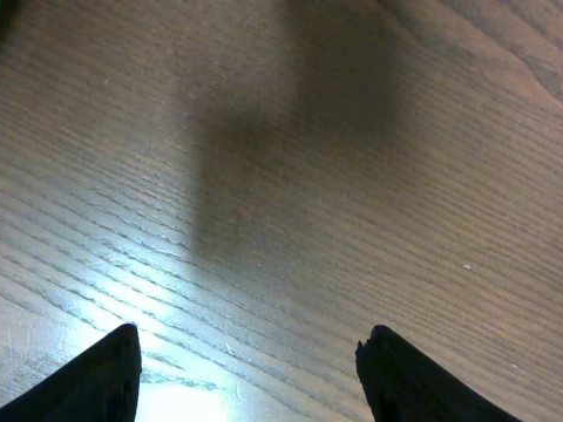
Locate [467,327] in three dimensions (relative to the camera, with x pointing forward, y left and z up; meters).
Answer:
(0.195, -0.091, -0.057)

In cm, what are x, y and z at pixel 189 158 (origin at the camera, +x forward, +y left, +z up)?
(16.6, 4.1, 2.3)

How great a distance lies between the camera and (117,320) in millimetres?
167

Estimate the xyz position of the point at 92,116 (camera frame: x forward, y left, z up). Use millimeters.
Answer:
(157, 82, 41)

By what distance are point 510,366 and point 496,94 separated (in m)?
0.134

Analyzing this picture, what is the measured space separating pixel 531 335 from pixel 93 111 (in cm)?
23.5

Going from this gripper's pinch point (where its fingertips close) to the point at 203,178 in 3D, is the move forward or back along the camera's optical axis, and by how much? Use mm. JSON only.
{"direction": "forward", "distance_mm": 73}

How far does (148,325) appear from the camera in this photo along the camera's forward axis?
17.0 centimetres

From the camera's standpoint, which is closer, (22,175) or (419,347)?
(22,175)

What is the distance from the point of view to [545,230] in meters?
0.196

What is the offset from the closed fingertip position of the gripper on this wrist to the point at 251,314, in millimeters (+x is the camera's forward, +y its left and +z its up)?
(82, 5, -14)

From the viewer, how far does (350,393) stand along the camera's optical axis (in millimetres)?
188

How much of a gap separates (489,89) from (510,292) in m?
0.098

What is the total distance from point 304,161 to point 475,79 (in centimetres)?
8.8

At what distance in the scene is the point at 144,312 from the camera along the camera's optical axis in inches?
6.65

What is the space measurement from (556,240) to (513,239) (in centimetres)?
2.3

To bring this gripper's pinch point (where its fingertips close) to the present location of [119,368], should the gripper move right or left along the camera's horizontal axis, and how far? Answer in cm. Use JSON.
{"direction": "left", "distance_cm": 2.6}

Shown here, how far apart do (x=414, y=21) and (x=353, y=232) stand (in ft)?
0.324

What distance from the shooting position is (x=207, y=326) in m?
0.174

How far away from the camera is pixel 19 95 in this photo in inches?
5.96

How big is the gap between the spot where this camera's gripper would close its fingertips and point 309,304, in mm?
89

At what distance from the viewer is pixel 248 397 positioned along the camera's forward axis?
181 millimetres

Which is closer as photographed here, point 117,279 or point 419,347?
point 117,279

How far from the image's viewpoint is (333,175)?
0.176m

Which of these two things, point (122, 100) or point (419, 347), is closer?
point (122, 100)
